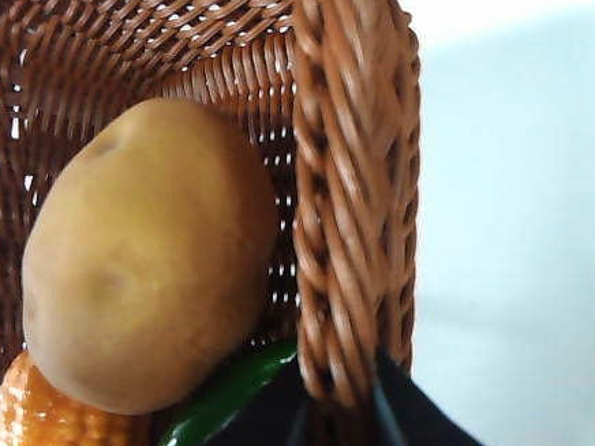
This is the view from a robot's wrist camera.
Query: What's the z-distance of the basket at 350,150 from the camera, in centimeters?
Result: approximately 10.9 cm
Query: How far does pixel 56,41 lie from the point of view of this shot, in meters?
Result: approximately 0.245 m
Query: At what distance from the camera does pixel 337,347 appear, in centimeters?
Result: approximately 10.7 cm
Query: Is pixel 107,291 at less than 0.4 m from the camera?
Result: yes
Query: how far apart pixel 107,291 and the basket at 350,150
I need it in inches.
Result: approximately 3.2 in
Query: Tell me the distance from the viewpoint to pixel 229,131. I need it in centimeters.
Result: approximately 18.2 cm
